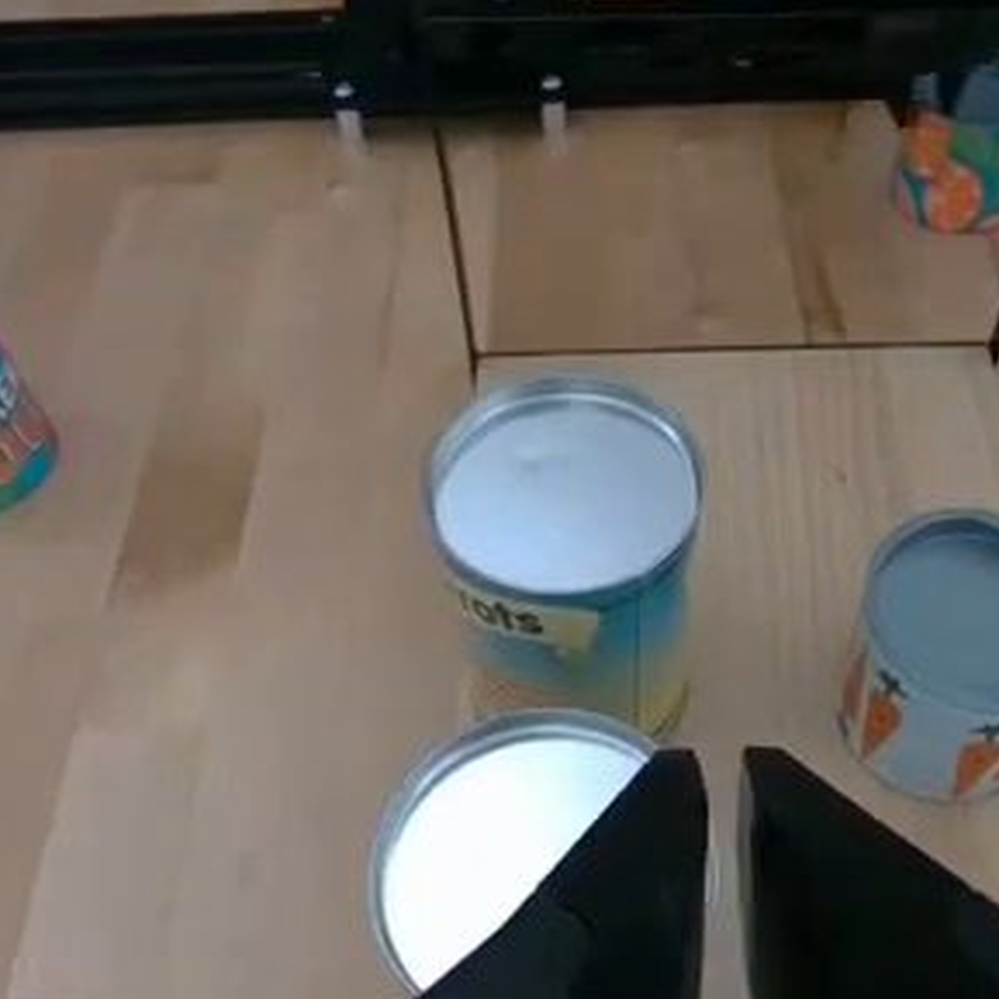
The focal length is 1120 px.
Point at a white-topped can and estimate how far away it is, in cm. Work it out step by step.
Position in the image: (565, 461)
Opposite edges: (439, 543), (684, 561)
Size in the image = sqrt((684 - 439)**2 + (561 - 543)**2) = 246 px
Actual size ~ 5.8 cm
Distance from the camera = focal length * actual size / size in the image = 1120 * 5.8 / 246 = 26.4 cm
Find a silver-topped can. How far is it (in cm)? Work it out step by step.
Position in the image: (502, 796)
Opposite edges: (378, 934), (578, 714)
Size in the image = sqrt((578 - 378)**2 + (934 - 714)**2) = 297 px
Actual size ~ 5.9 cm
Distance from the camera = focal length * actual size / size in the image = 1120 * 5.9 / 297 = 22.2 cm
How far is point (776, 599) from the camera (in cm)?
36.8
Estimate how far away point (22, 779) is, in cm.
38.7
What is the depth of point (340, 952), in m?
0.352
